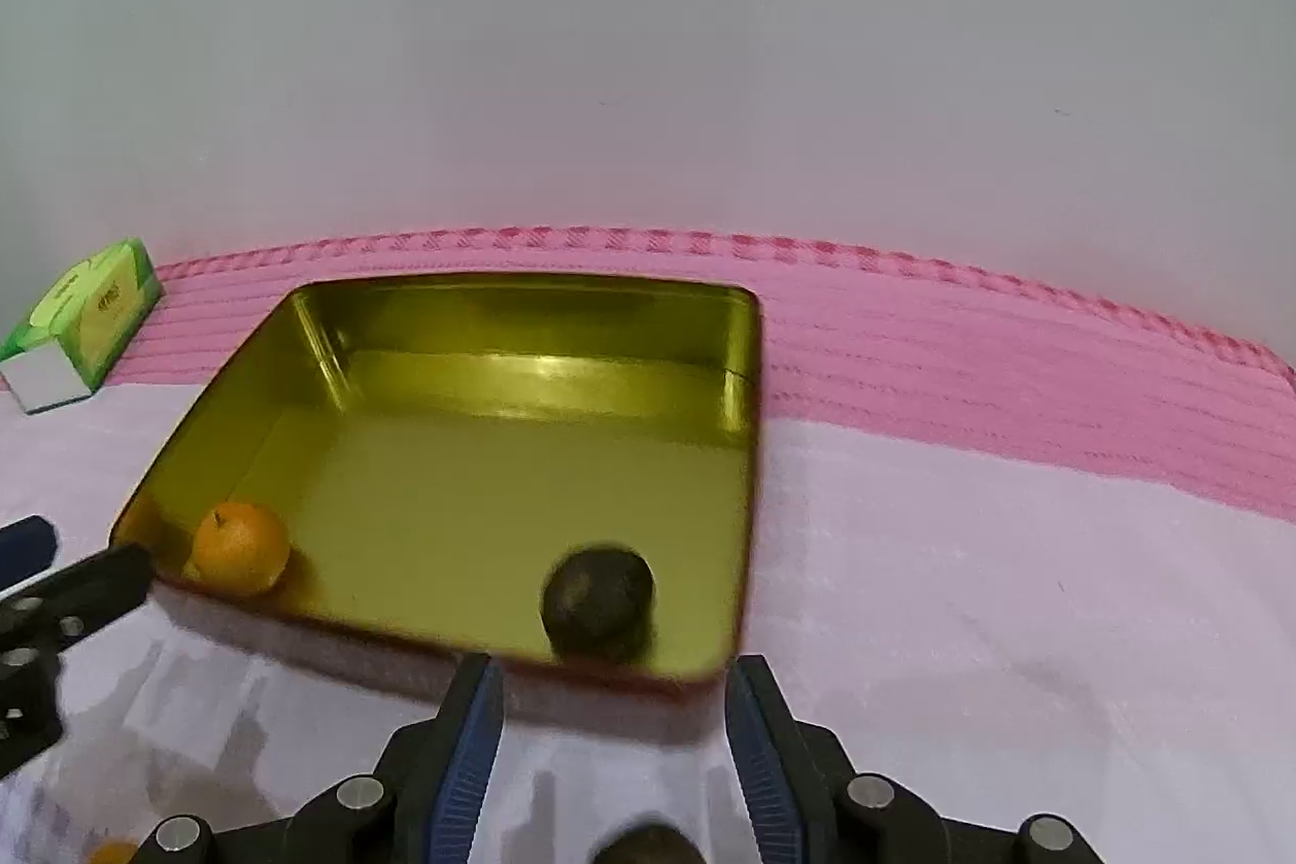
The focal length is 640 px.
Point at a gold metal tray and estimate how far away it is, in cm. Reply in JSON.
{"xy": [514, 295], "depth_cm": 27.7}
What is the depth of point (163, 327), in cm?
38.2
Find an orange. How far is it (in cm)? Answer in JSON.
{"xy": [241, 547], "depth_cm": 20.8}
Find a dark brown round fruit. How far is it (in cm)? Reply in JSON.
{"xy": [597, 603], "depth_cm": 18.7}
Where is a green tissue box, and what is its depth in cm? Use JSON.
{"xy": [83, 325], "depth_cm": 32.3}
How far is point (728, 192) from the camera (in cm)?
34.4
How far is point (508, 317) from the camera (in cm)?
28.8
